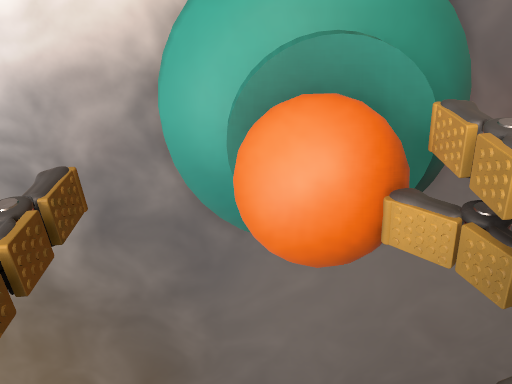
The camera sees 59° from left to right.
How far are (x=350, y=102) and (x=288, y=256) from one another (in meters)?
0.061

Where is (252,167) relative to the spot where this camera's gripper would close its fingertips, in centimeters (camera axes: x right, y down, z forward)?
(0.0, -0.2, -0.8)

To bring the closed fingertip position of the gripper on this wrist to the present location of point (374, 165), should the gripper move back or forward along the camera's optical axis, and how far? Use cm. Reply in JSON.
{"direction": "back", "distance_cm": 1.8}

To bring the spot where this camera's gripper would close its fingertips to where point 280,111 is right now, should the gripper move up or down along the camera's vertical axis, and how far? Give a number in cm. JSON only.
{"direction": "up", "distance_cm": 2.3}

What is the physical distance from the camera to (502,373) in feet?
1.367

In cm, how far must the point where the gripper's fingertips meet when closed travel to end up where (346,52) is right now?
7.0

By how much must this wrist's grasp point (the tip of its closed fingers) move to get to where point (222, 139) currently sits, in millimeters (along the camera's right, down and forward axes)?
(-16, -19, 52)

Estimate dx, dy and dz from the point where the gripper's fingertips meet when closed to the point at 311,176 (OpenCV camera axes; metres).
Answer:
(0.019, 0.002, -0.021)

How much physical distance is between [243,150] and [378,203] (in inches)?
2.09

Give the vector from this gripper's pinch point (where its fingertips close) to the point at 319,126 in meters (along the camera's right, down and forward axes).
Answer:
(0.023, -0.016, -0.016)

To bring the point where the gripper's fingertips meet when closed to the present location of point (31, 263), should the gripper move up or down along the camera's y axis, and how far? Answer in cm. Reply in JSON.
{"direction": "down", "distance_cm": 2.8}

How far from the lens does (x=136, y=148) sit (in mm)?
293

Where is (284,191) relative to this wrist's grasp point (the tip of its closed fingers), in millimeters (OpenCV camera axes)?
(11, 7, -17)

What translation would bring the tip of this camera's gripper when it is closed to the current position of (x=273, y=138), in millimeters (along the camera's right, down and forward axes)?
(7, -12, -12)

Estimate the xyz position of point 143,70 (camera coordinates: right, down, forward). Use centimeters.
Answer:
(-6.8, -7.3, 27.0)

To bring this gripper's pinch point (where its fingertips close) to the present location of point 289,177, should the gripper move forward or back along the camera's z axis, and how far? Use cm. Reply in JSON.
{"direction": "back", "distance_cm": 1.8}

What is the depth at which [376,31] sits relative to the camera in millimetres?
201

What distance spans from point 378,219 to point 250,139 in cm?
5.4

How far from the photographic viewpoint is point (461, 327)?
0.386m

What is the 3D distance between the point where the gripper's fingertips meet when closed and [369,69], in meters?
0.074
